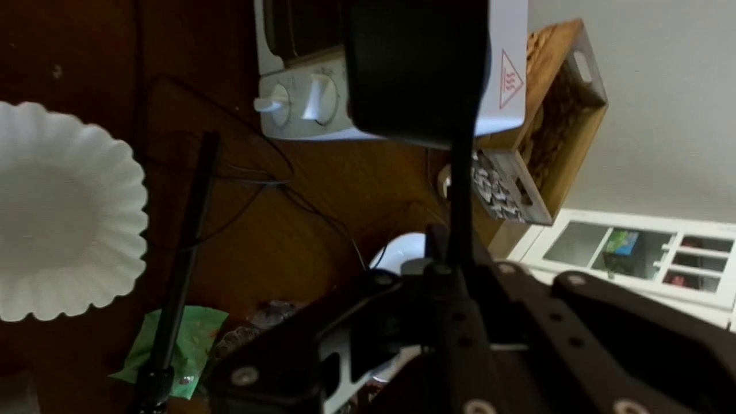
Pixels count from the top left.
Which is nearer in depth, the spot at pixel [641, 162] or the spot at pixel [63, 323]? The spot at pixel [63, 323].
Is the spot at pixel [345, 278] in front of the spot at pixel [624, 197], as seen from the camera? Yep.
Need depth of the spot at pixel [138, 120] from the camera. 39.2 cm.
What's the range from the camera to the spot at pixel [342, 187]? 55.9 cm.
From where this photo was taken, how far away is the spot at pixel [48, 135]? 32.4 cm.
